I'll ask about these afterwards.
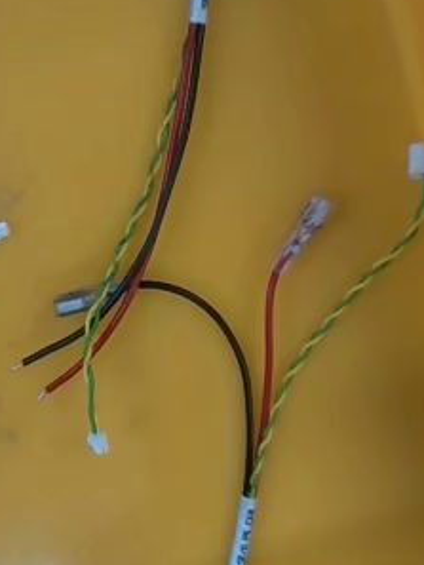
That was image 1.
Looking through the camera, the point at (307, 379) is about 20.4 centimetres away.
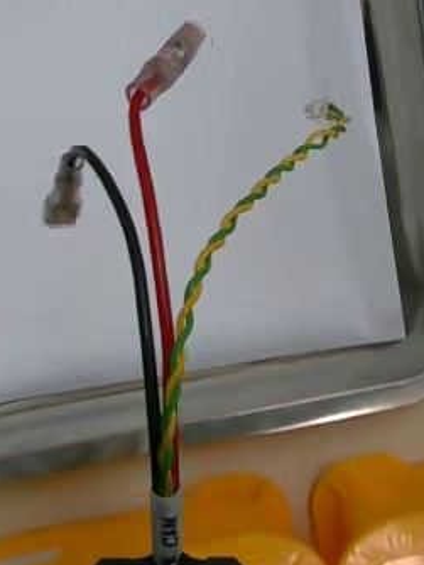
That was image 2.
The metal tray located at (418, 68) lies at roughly 25.6 centimetres from the camera.
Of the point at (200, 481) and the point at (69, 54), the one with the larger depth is the point at (200, 481).
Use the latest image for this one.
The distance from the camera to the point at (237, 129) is 28.0 centimetres.
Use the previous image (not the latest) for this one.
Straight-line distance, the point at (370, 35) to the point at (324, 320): 7.3 centimetres.
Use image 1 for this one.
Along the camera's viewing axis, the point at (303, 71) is 18.3 centimetres out.
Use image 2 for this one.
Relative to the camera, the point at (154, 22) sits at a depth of 26.9 centimetres.
